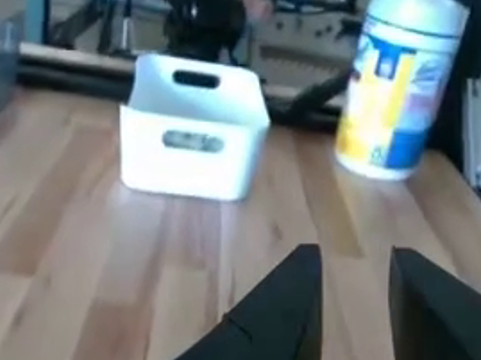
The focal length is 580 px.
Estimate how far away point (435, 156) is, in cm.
81.9
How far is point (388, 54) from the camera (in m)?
0.649
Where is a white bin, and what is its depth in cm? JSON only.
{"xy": [208, 90], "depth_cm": 69.7}
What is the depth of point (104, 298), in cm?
40.8
